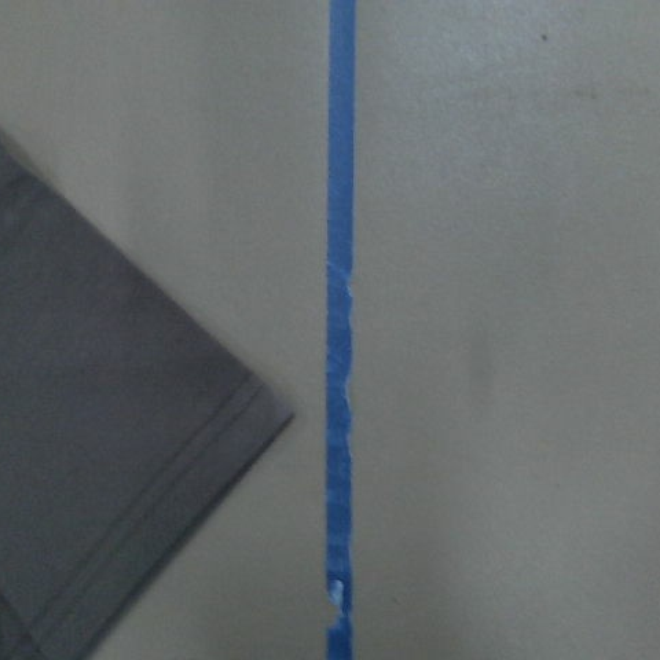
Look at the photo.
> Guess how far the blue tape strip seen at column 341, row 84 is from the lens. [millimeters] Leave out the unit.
246
